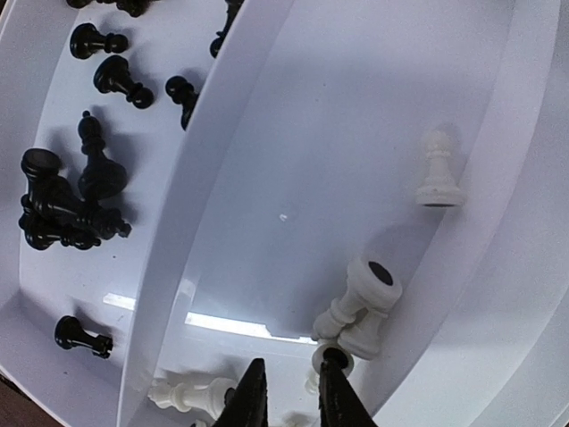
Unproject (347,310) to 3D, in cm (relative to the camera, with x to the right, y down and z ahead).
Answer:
(2.1, 3.3, 9.7)

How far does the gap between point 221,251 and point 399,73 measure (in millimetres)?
88

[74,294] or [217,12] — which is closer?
[217,12]

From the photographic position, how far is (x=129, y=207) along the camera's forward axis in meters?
0.109

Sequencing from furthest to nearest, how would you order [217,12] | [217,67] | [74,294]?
[74,294] → [217,12] → [217,67]

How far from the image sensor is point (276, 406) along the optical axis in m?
0.117

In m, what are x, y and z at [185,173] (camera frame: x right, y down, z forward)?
(-0.027, -0.011, 0.080)

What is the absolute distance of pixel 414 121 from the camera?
0.301 feet

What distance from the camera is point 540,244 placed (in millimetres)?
92

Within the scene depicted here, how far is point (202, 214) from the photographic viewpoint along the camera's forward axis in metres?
0.106

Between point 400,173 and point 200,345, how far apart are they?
0.103 m

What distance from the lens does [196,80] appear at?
0.319 feet

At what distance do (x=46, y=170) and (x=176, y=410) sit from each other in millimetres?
130

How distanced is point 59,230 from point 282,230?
9.7 cm

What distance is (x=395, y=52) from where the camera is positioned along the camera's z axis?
0.290 ft

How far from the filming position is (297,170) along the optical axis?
99mm

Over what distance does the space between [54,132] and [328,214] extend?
0.414 feet

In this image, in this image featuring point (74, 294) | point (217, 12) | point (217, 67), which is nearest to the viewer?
point (217, 67)

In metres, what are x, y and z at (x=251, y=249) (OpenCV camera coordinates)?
(-0.012, 0.013, 0.106)

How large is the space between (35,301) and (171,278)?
110 mm

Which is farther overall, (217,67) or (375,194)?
(375,194)

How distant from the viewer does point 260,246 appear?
10.5 cm
